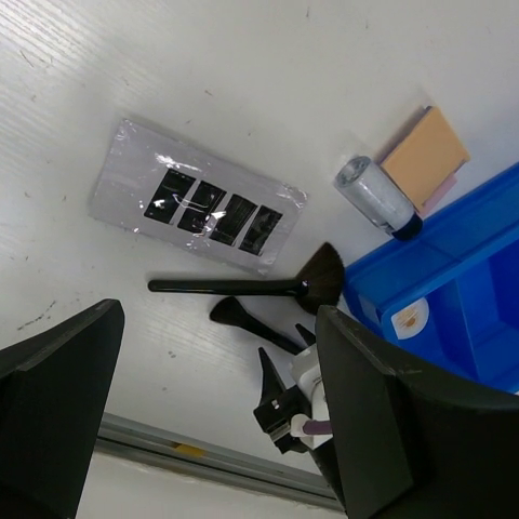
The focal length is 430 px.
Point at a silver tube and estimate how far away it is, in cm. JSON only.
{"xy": [374, 195], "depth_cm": 36.1}
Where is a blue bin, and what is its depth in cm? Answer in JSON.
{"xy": [504, 269], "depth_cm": 45.2}
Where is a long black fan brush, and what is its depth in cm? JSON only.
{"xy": [244, 284], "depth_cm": 38.7}
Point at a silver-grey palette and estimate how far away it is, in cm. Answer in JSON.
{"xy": [199, 204], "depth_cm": 35.1}
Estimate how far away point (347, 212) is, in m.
0.397
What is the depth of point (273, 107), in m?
0.339
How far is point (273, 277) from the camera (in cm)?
40.2
